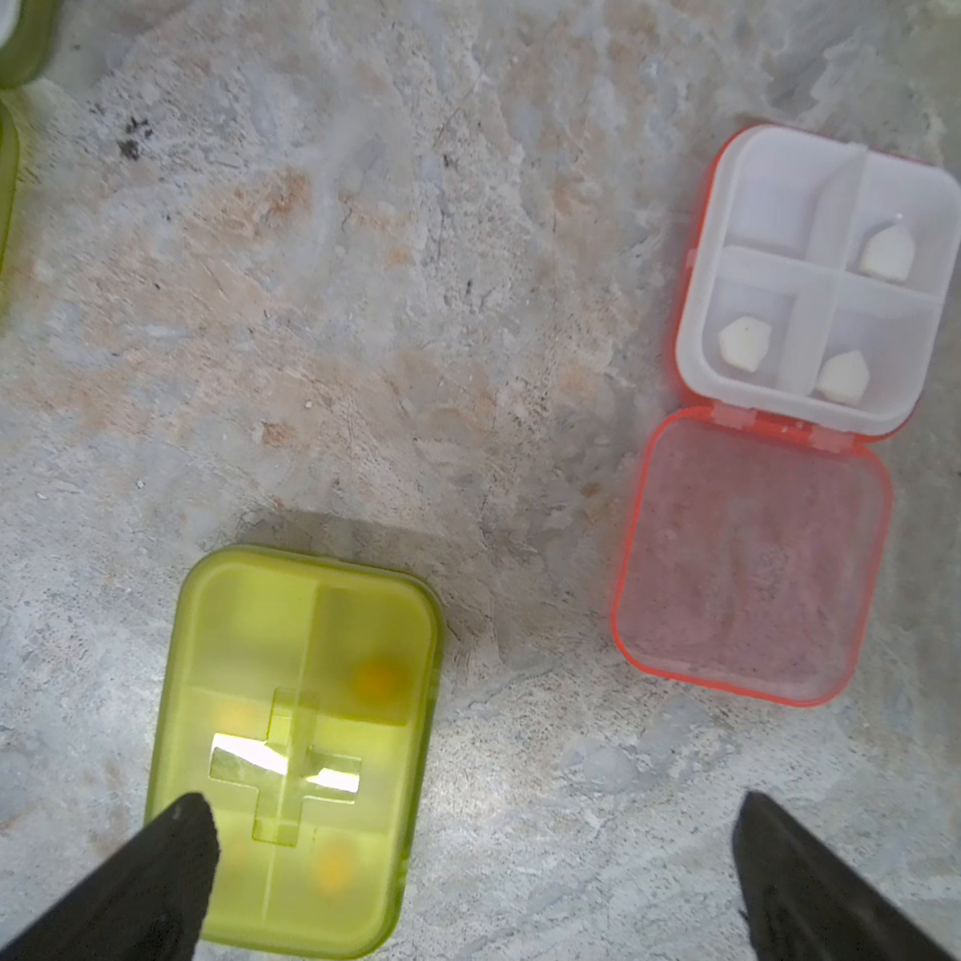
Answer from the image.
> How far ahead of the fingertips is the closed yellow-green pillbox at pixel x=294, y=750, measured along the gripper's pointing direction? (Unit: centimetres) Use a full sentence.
Moving straight along its axis, the tool tip reaches the level of the closed yellow-green pillbox at pixel x=294, y=750 after 3.6 cm.
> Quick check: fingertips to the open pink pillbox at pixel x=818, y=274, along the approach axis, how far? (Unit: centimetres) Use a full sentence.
For the fingertips to be even with the open pink pillbox at pixel x=818, y=274, the arm must advance 9.7 cm.
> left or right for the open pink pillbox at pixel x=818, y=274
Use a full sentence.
To reach the open pink pillbox at pixel x=818, y=274, the hand has to go right.
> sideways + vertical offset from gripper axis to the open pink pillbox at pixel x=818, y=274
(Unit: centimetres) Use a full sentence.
The in-plane displacement from the gripper axis to the open pink pillbox at pixel x=818, y=274 amounts to 9.6 cm to the right and 7.6 cm up.
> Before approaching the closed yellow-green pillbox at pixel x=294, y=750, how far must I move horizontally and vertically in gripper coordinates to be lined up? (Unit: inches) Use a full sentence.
The sideways and vertical offset from the gripper's axis to the closed yellow-green pillbox at pixel x=294, y=750 is 1.8 in to the left and 1.0 in down.
